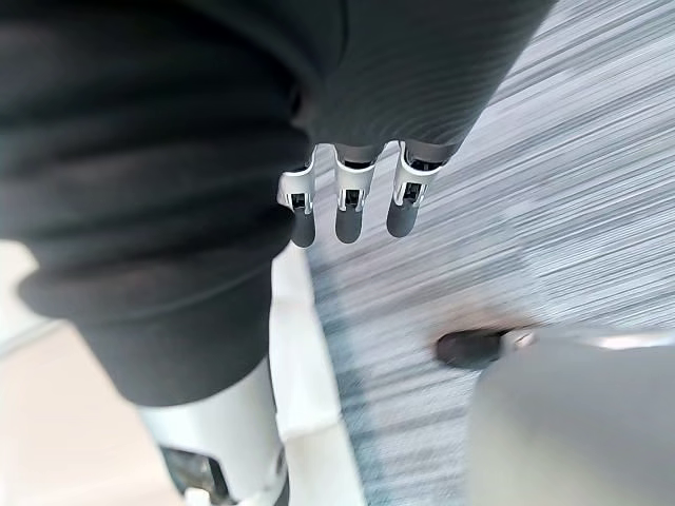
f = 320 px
[INFO] depth excess of the point at 284,413 over the point at 216,470 (cm): 35.5
[INFO] camera-to-point at 625,220 distance (cm): 51.1
[INFO] deeper of the point at 240,149 and the point at 494,284: point at 494,284
[INFO] the point at 552,117 camera depth (cm): 57.5
[INFO] distance from the point at 552,117 to the point at 216,470 (cm): 73.5
